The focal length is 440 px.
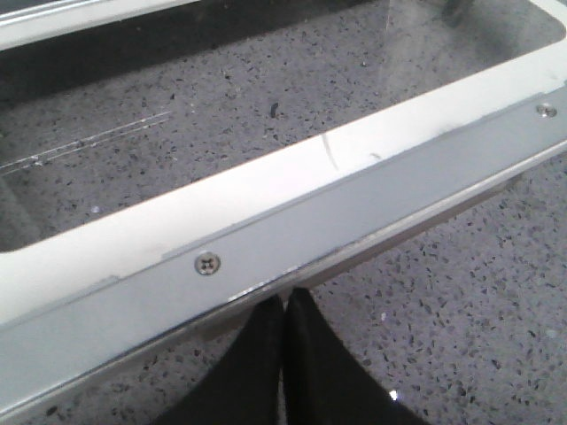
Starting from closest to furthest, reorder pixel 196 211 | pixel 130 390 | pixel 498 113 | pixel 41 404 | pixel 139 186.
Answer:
pixel 41 404, pixel 196 211, pixel 498 113, pixel 130 390, pixel 139 186

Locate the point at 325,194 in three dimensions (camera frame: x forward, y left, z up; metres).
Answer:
(0.105, -0.010, 0.000)

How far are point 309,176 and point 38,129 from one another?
0.145 meters

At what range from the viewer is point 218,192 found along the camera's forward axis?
0.102 meters

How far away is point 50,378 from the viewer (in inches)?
3.09

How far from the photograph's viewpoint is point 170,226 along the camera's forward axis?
96 millimetres

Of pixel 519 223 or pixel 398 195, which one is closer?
pixel 398 195

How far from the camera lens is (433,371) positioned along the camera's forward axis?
0.156 m

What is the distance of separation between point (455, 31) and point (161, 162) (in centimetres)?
17.7

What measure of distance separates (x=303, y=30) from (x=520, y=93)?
138 mm

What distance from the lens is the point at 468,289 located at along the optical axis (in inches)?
6.80

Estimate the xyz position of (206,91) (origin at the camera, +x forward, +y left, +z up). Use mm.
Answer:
(211, 37, 50)

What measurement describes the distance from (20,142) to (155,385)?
4.70 inches

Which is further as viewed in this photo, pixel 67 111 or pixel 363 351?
pixel 67 111

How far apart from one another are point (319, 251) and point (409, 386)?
8.6 cm

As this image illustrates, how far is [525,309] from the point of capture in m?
0.171

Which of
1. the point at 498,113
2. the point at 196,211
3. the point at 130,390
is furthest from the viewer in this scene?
the point at 130,390

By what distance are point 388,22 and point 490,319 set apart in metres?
0.165

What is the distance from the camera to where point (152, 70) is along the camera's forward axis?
0.216 meters

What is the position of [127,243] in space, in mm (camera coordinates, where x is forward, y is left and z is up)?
(93, 33, -10)

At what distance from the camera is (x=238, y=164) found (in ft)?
0.630

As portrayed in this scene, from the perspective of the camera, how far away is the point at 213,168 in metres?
0.190
